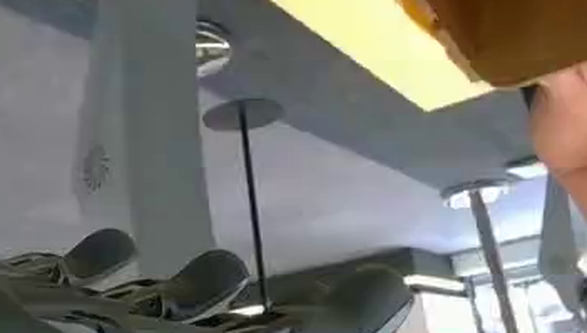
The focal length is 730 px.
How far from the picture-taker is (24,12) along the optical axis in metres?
1.673

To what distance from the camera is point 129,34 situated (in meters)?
1.365

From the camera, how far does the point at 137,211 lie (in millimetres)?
1278

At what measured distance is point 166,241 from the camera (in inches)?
51.41
